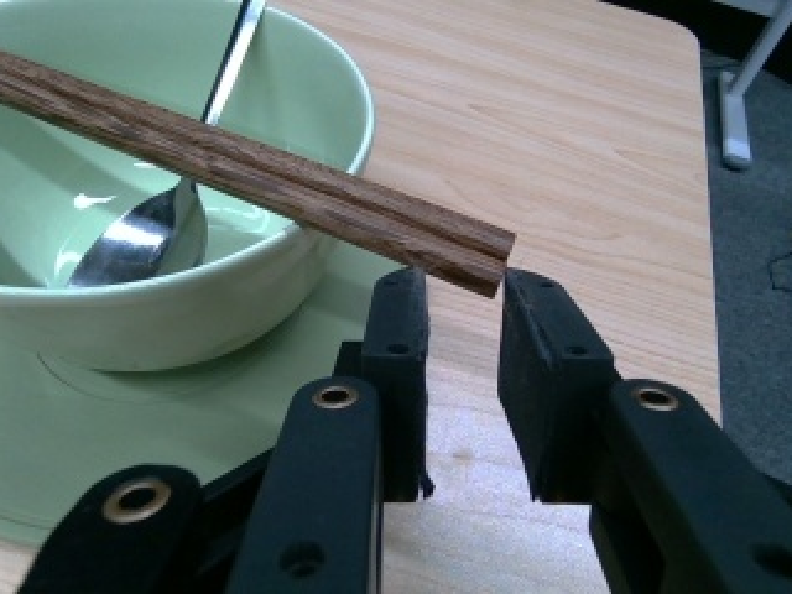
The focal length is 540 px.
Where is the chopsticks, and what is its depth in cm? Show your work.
Position in the image: (206, 154)
Edges: (188, 176), (208, 125)
Size in pixels = √((208 − 188)² + (176 − 125)²) = 55 px
Real size ≈ 1.1 cm
Depth = focal length × real size ÷ size in pixels = 540 × 1.1 ÷ 55 = 10.8 cm
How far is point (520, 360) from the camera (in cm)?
9.0
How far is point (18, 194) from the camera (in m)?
0.159
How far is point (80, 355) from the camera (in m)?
0.119
